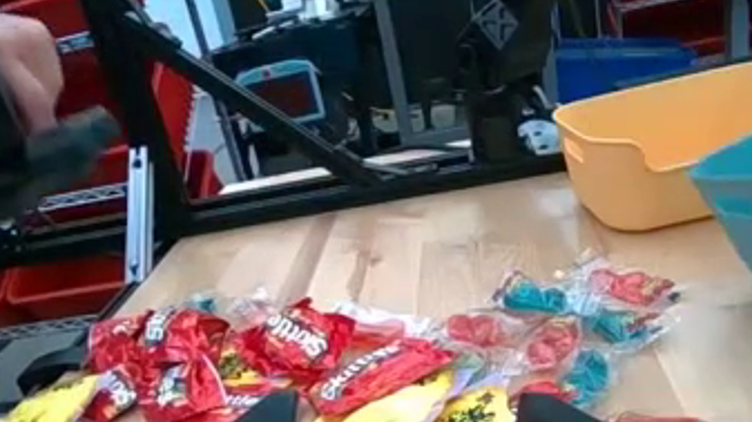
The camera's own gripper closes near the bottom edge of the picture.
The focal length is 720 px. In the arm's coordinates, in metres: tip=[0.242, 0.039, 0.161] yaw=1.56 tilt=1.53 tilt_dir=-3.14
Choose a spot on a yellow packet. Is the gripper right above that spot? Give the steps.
Yellow packet: pixel (52, 409)
Spot straight below the gripper: below the image
Gap right in the image: about -0.237 m
Gap up in the image: about 0.300 m
Image right, in the arm's axes = (cos(yaw), sin(yaw)) = (cos(1.56), sin(1.56)) = (0.011, 1.000)
Image up, in the arm's axes = (-sin(yaw), cos(yaw)) = (-1.000, 0.011)
Move = gap right * image right + gap up * image up = -0.237 * (0.011, 1.000) + 0.300 * (-1.000, 0.011) = (-0.303, -0.234) m
Target = tip + move = (0.242, 0.039) + (-0.303, -0.234) = (-0.061, -0.195) m
Length of the move = sqrt((-0.303)^2 + (-0.234)^2) = 0.383 m
Lined up (within 0.02 m)? 0.383 >= 0.02, so no
